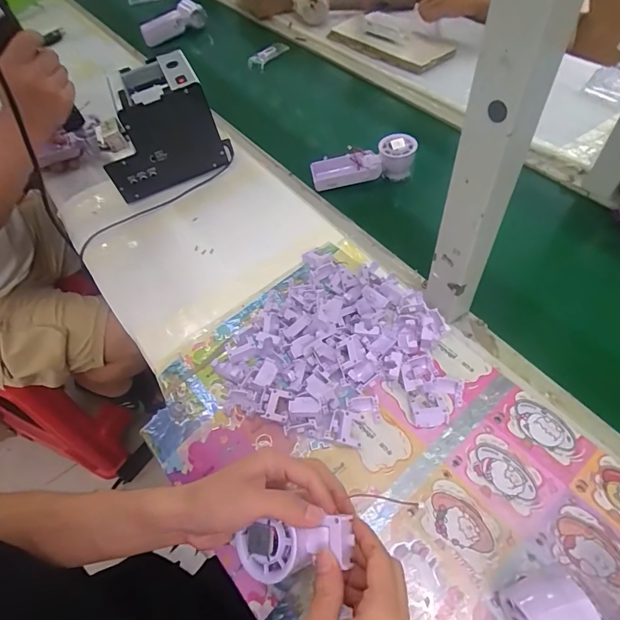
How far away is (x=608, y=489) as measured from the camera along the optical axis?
1.285 ft

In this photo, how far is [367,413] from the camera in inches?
17.70

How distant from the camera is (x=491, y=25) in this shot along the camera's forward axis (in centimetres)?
27.6

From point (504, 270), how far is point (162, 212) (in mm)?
615

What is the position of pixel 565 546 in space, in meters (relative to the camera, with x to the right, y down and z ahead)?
(0.225, 0.208, 0.372)

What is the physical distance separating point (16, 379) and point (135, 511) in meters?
0.60

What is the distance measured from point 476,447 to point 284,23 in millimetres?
1206

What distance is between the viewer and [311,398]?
1.466ft

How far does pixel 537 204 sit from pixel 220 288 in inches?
20.92

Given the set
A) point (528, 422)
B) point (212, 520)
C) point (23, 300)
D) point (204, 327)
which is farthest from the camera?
point (23, 300)

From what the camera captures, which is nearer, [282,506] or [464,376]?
[282,506]

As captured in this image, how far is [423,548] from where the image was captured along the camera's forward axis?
0.38 m

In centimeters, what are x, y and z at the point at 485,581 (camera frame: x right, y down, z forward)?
(15.2, 23.5, 36.5)

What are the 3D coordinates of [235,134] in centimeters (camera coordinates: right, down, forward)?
(-14.3, -33.7, 80.9)

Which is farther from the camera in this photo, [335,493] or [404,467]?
[404,467]

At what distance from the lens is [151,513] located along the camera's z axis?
0.33 metres

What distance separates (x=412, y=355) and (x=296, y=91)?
84.1 centimetres

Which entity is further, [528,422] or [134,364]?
[134,364]

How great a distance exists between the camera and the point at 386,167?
2.220 ft

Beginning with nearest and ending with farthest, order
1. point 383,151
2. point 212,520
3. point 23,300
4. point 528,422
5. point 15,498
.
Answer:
point 212,520
point 15,498
point 528,422
point 383,151
point 23,300

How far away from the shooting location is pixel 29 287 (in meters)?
0.86

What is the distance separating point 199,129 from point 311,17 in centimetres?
64.2

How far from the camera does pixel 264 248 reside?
0.61 metres
